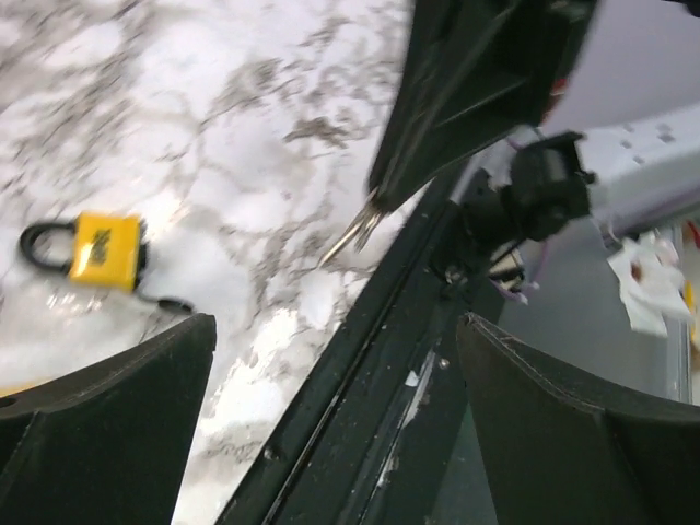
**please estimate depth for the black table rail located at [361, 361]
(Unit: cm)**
37.5 cm.

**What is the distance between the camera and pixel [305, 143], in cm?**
41.4 cm.

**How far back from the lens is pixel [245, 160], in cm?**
36.9 cm.

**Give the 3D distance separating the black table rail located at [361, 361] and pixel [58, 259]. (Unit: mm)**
237 mm.

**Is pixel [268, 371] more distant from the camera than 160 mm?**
Yes.

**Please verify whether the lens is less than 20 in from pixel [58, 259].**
Yes.

